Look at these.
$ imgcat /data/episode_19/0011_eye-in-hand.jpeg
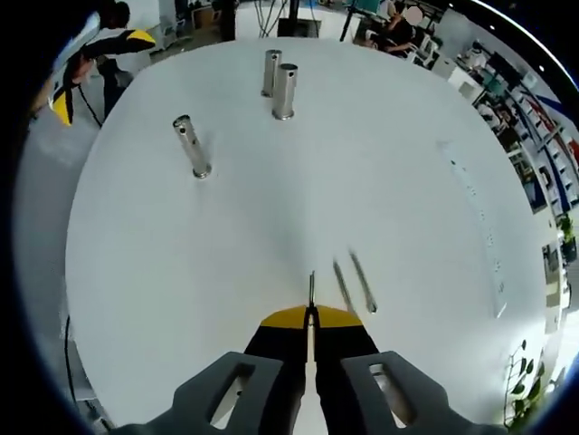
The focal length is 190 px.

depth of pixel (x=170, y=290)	0.121m
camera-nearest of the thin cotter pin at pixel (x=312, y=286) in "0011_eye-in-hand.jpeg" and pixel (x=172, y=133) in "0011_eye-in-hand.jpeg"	the thin cotter pin at pixel (x=312, y=286) in "0011_eye-in-hand.jpeg"
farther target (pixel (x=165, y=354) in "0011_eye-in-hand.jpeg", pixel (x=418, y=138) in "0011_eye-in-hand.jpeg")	pixel (x=418, y=138) in "0011_eye-in-hand.jpeg"
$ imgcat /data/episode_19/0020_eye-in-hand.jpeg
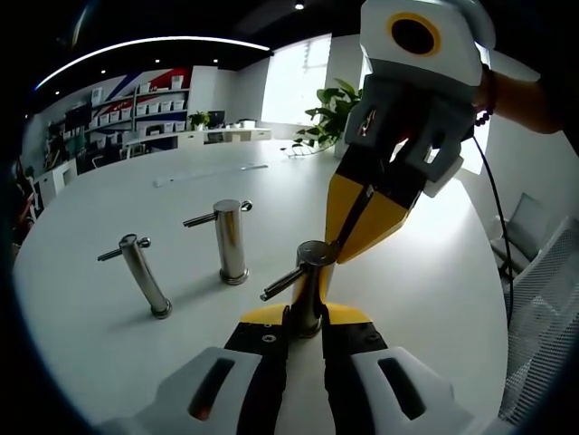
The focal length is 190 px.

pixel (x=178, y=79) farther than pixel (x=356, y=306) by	2.886m
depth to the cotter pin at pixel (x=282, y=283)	0.079m
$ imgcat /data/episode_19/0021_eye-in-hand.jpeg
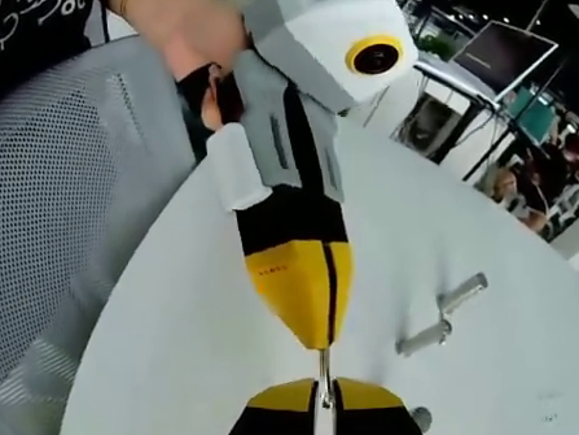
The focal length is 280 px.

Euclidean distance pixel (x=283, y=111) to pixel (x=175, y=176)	0.223m
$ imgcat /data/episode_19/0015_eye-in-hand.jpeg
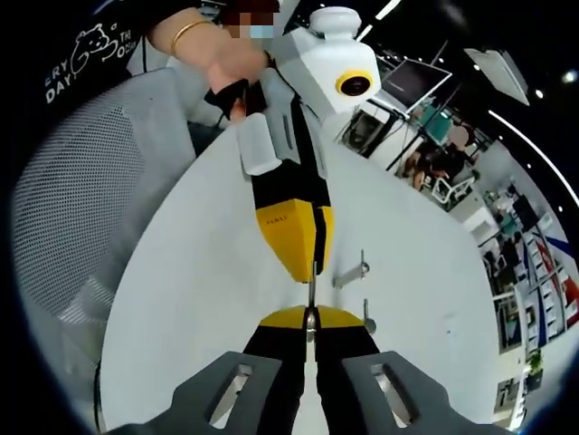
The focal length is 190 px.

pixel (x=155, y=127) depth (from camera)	0.194m
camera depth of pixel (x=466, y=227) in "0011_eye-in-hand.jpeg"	0.191m
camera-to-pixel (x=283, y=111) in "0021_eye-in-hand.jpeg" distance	0.115m
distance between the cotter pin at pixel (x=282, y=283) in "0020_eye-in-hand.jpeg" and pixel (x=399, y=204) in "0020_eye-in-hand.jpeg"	0.070m
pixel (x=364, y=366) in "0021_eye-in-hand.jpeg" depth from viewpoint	0.205m
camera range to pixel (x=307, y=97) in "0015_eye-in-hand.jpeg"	0.122m
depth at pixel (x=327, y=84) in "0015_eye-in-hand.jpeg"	0.107m
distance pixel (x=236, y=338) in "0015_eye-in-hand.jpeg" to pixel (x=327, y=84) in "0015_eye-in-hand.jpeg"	0.241m
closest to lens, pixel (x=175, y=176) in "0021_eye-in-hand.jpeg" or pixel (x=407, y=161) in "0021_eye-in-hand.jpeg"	pixel (x=175, y=176) in "0021_eye-in-hand.jpeg"
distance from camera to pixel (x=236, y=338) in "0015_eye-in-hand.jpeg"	0.167m
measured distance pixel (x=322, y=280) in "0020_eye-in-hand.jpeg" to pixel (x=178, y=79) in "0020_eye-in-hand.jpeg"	5.485m
